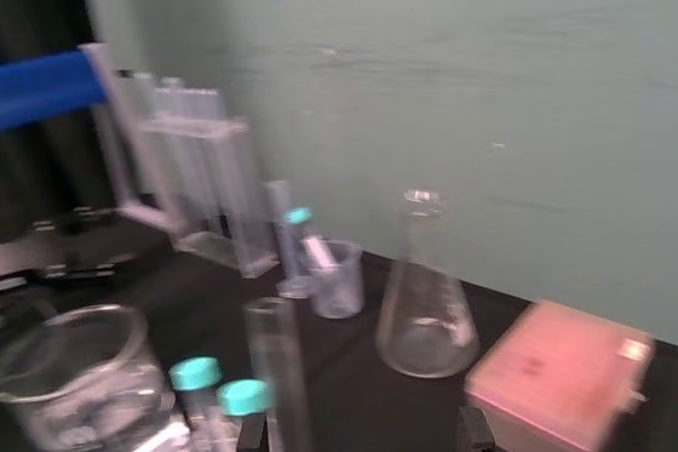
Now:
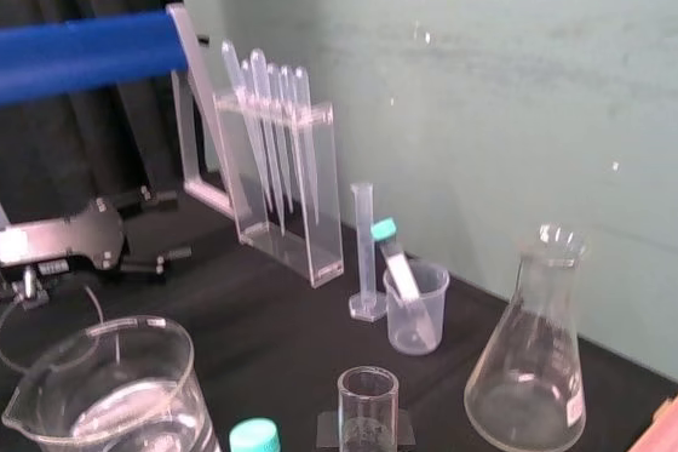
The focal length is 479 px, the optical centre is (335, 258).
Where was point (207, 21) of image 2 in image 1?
[126, 56]
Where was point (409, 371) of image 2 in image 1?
[336, 332]
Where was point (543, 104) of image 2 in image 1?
[431, 100]
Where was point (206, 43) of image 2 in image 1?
[126, 75]
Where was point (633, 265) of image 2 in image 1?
[526, 228]
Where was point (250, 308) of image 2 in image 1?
[193, 305]
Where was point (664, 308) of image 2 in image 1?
[555, 260]
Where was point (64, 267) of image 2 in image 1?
[17, 282]
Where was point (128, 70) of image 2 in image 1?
[53, 106]
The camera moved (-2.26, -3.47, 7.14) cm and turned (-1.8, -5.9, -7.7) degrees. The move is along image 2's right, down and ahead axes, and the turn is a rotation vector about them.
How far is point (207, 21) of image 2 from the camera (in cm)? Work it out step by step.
Same point in image 1: (126, 56)
Lens distortion: small
With the camera's turn undone = (126, 56) rotated by (1.8, 5.9, 7.7) degrees = (209, 23)
Disparity in x = 209 - 207 = 2 px, too small to triangulate
Depth ≈ 130.1 cm
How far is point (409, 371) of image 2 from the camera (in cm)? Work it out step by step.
Same point in image 1: (336, 332)
Lens distortion: small
With the camera's turn undone = (336, 332) rotated by (1.8, 5.9, 7.7) degrees = (376, 320)
Disparity in y = 320 - 371 = -51 px
Pixels from centre = 320 - 258 = 62 px
Depth = (focal length · move down - pixels from centre · move ahead) / disparity = (479 · (-3.47) - 62 · 7.14) / (-51) = (-1662.13 - 442.68) / (-51) = -2104.81 / (-51) = 41.3 cm
